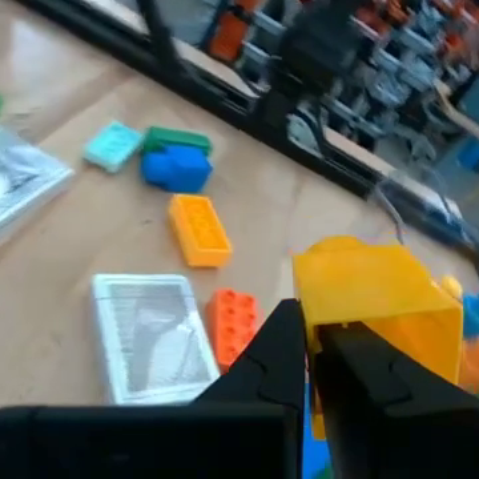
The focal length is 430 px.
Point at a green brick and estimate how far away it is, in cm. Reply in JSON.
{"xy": [161, 137], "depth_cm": 39.8}
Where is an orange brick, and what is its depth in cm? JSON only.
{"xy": [229, 310], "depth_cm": 30.4}
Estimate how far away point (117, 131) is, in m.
0.402
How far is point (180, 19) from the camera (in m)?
2.526
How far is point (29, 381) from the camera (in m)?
0.227
